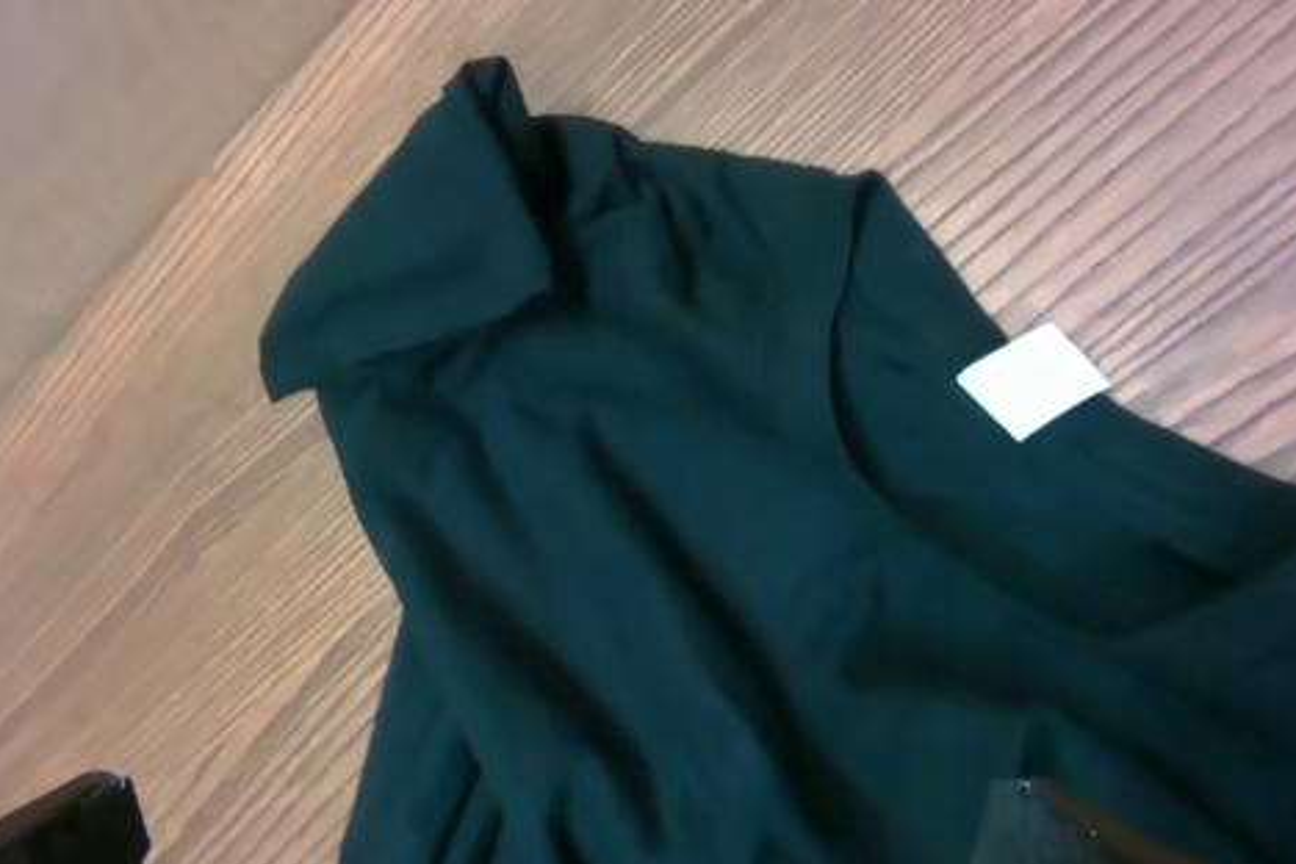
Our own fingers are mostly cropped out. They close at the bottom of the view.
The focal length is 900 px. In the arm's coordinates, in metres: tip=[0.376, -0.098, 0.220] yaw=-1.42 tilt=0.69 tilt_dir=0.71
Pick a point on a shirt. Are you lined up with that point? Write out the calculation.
Shirt: at (738, 555)
Where the gripper would land if lowered straight down: (835, 691)
Offset right in the picture: about -0.032 m
Offset up in the picture: about 0.046 m
Picture right, in the arm's axes = (cos(yaw), sin(yaw)) = (cos(-1.42), sin(-1.42)) = (0.150, -0.989)
Picture up, in the arm's axes = (-sin(yaw), cos(yaw)) = (0.989, 0.150)
Move = offset right * picture right + offset up * picture up = -0.032 * (0.150, -0.989) + 0.046 * (0.989, 0.150) = (0.041, 0.039) m
Goal = tip + move = (0.376, -0.098) + (0.041, 0.039) = (0.417, -0.059) m
Distance to move = sqrt(0.041^2 + 0.039^2) = 0.057 m
Lined up (within 0.02 m)? 0.057 >= 0.02, so no
